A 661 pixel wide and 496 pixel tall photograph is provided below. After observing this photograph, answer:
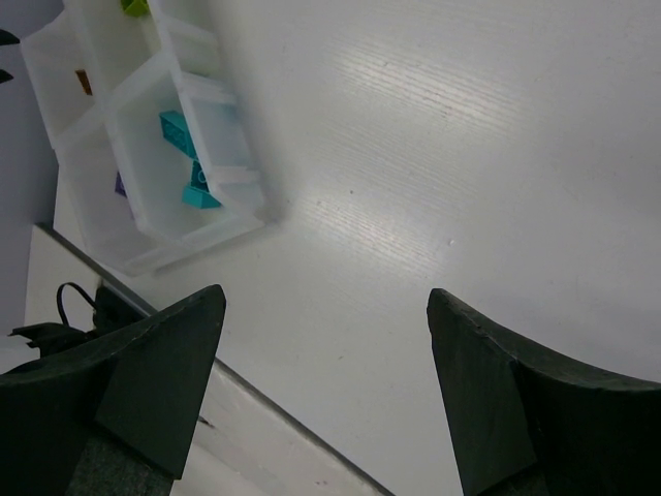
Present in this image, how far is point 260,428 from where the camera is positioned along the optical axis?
0.509 metres

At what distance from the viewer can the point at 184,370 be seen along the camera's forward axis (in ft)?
0.377

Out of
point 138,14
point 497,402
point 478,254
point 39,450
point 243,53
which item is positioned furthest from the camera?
point 138,14

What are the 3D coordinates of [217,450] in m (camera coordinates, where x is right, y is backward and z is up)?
(-0.170, -0.565, -0.287)

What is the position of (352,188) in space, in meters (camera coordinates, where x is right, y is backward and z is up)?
(0.014, -0.398, 0.056)

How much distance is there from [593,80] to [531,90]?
0.134 feet

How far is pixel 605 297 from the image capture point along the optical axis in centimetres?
30.8

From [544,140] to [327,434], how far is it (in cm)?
37.4

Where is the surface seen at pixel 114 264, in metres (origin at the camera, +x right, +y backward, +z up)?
(-0.288, -0.518, -0.024)

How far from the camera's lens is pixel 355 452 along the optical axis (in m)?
0.445

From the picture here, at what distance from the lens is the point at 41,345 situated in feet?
1.518

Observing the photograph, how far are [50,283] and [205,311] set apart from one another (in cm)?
73.3

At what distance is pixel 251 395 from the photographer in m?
0.510

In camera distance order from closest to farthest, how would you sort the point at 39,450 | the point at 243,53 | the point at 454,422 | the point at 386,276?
the point at 39,450 < the point at 454,422 < the point at 386,276 < the point at 243,53

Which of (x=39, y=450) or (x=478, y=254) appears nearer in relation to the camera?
(x=39, y=450)

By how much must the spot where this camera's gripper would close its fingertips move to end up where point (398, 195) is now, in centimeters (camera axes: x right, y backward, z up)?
(6.1, -22.7, 6.5)

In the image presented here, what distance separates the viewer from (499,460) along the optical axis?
0.082 meters

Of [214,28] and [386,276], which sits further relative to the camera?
[214,28]

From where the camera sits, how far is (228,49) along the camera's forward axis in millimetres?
441

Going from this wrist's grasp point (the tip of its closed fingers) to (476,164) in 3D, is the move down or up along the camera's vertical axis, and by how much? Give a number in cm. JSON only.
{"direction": "up", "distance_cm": 8.6}

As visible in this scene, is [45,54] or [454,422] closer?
[454,422]

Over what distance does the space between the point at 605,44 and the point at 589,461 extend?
324 mm

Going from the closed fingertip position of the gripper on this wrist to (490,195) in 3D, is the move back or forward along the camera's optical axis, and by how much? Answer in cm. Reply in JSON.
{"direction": "forward", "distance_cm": 18.8}

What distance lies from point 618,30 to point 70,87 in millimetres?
600

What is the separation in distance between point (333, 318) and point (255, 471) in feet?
0.868

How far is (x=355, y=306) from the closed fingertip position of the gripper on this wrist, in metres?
0.272

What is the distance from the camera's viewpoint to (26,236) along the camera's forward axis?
0.700 meters
